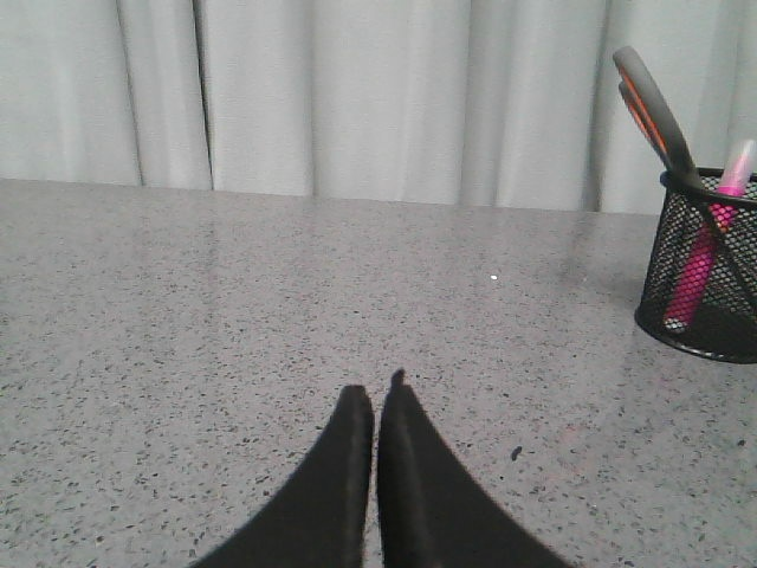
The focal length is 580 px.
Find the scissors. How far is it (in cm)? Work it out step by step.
Location: (640, 91)
Edge pixels: (617, 51), (691, 185)
Span in pixels = √((691 − 617)² + (185 − 51)²) = 153 px
Real span ≈ 8.7 cm
Depth = focal length × real span ÷ span in pixels = 580 × 8.7 ÷ 153 = 33.0 cm
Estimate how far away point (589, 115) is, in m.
0.618
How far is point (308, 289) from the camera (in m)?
0.402
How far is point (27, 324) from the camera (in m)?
0.336
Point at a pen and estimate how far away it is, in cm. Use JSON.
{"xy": [692, 283], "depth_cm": 34.1}
